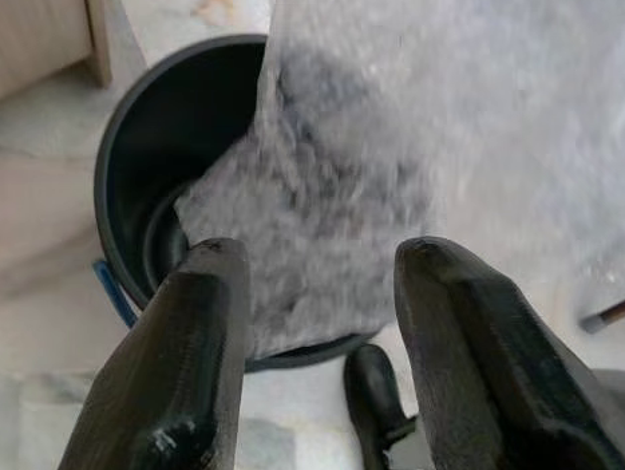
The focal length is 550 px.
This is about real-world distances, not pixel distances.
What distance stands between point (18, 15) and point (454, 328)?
55.0 centimetres

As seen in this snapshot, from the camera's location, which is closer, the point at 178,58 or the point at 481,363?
the point at 481,363

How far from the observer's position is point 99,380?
63 millimetres

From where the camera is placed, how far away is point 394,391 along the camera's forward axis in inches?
28.17

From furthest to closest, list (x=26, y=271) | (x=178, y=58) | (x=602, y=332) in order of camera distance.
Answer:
1. (x=602, y=332)
2. (x=26, y=271)
3. (x=178, y=58)

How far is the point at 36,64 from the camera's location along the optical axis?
0.58 m

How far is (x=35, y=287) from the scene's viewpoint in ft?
2.10

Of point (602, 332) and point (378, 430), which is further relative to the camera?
point (602, 332)

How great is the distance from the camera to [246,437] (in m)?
0.66

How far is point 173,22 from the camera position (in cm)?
76.9

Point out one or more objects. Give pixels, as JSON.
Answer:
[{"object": "black rubbish bin", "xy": [162, 153]}]

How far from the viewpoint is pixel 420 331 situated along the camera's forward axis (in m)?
0.09

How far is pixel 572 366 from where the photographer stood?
0.209ft

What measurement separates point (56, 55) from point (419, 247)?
611 millimetres

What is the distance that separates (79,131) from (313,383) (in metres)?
0.44

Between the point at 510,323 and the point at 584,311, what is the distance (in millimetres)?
881

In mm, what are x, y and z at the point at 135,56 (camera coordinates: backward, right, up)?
(-738, -245, 246)

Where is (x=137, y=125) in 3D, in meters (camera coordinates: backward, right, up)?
(-0.453, -0.148, 0.092)
